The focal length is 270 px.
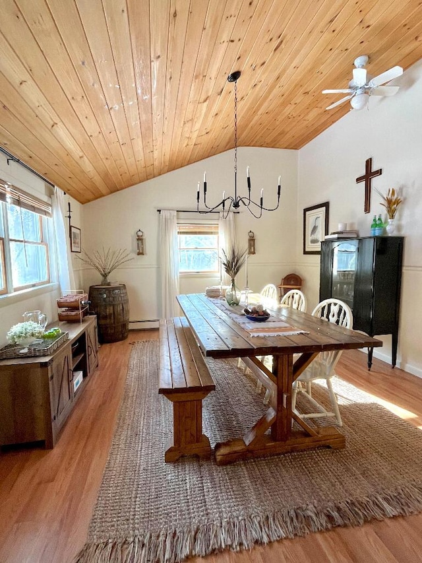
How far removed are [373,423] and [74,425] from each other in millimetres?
2223

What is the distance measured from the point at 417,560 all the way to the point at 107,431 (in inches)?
71.4

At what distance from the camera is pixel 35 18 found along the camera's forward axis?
47.1 inches

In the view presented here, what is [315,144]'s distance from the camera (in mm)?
4434

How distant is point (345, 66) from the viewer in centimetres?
268

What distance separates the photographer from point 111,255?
177 inches

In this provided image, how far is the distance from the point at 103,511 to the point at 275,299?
233 centimetres

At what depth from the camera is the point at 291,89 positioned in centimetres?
291

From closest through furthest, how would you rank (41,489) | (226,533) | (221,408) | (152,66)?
(226,533) → (41,489) → (152,66) → (221,408)

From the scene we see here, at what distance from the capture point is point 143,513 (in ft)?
4.37

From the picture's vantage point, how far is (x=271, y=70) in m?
2.44

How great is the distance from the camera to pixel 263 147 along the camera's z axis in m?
4.79

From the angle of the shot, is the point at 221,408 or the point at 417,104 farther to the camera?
the point at 417,104

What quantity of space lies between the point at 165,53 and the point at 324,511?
8.85ft

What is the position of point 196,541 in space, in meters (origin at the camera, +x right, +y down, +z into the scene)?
(-0.06, 1.13, 1.20)

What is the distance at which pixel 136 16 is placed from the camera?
137 cm

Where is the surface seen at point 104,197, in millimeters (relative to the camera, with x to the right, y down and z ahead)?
(-1710, -1356, 4410)

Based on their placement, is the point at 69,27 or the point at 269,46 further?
the point at 269,46

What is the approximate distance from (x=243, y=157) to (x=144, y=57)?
10.9ft

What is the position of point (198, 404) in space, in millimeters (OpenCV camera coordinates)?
(-79, 750, 1679)

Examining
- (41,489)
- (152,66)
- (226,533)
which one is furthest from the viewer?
(152,66)

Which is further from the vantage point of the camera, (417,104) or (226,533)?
(417,104)

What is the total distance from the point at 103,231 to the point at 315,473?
417 centimetres
